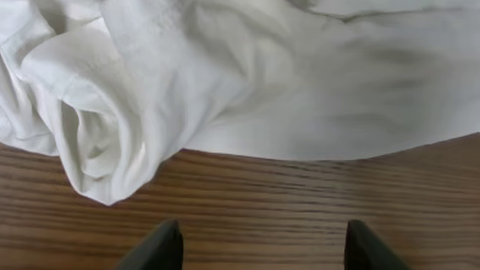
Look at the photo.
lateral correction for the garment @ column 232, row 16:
left
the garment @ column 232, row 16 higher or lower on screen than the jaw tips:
higher
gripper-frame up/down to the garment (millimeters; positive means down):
-19
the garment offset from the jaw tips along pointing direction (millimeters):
134
